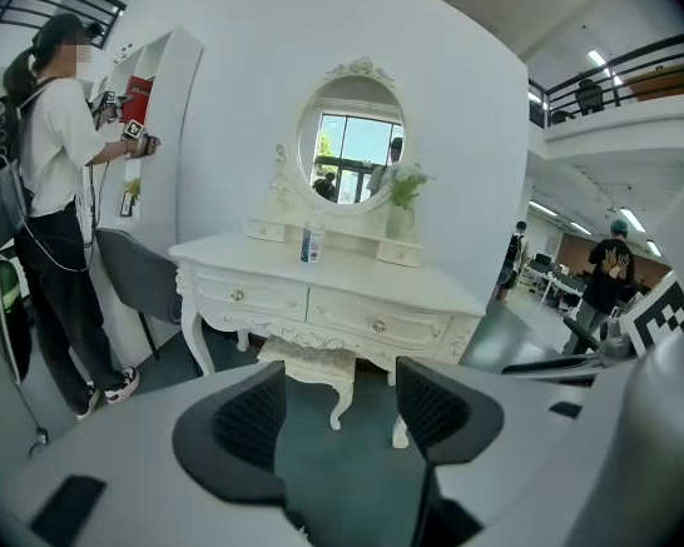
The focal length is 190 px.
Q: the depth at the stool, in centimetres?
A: 63.7 centimeters
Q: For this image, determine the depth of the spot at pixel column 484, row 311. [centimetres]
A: 44.8 centimeters
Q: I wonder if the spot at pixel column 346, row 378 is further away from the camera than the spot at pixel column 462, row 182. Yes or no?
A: no
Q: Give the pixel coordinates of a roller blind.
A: I don't see any roller blind in this image.
